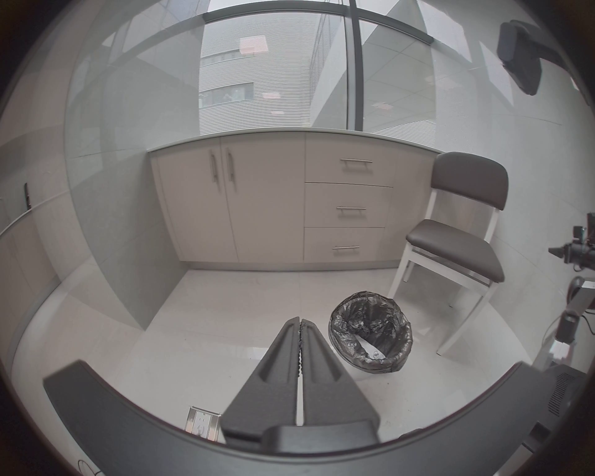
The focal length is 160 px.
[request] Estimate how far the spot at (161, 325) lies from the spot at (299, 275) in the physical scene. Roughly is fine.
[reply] 82 centimeters
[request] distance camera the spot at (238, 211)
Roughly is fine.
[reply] 75 centimeters from the camera.
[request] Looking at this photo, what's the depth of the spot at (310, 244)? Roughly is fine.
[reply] 85 centimeters, roughly.
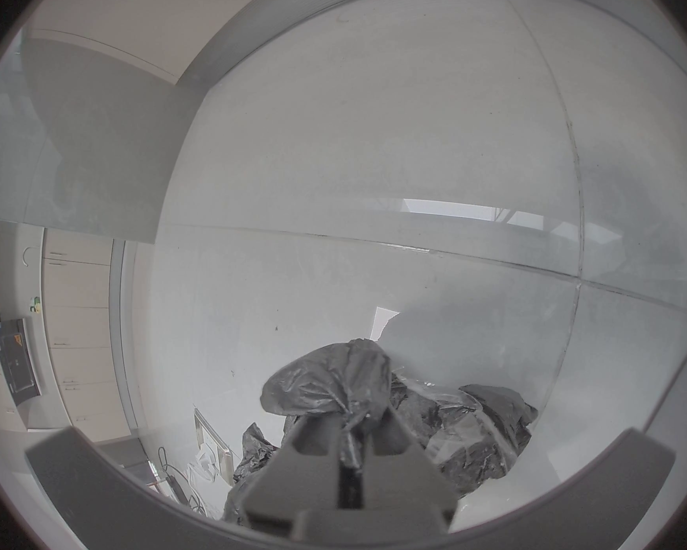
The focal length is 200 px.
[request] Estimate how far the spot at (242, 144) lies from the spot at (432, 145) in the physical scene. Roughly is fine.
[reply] 26 centimeters
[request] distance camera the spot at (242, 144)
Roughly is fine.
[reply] 24 centimeters from the camera.
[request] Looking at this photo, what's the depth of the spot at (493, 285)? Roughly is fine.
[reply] 10 centimeters, roughly.
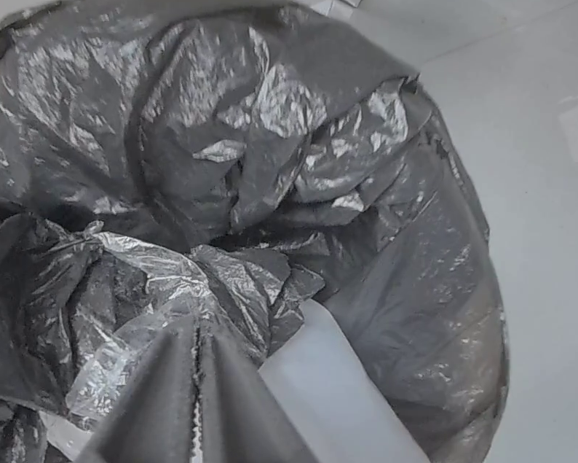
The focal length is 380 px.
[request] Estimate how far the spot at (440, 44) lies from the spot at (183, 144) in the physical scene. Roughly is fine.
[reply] 33 centimeters
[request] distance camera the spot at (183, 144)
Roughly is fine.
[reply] 9 centimeters from the camera.
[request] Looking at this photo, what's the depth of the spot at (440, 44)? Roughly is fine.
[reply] 33 centimeters, roughly.
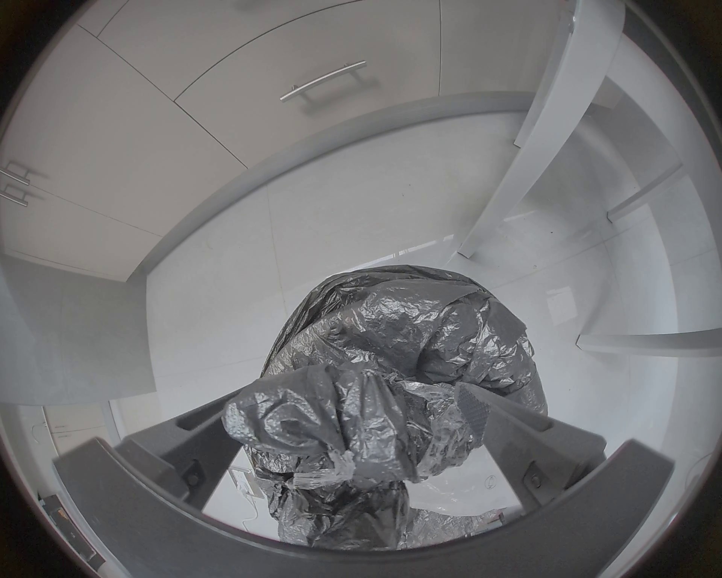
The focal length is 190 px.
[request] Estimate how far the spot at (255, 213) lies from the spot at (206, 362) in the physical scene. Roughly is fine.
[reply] 45 centimeters
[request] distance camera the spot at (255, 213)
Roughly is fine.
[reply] 48 centimeters from the camera.
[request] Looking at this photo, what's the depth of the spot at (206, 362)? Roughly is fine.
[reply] 45 centimeters, roughly.
